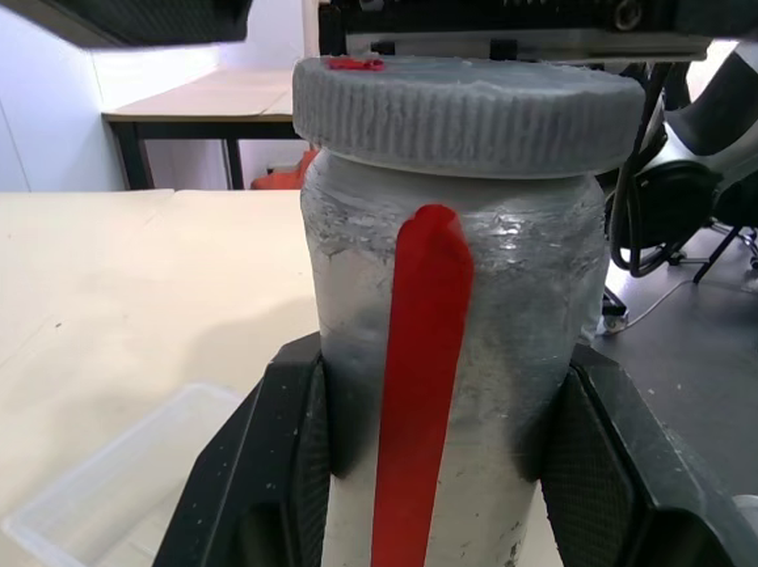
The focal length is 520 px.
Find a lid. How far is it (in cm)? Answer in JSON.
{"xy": [442, 117], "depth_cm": 5.9}
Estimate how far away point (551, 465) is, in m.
0.084
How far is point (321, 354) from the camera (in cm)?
8.3
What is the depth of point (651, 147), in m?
0.288
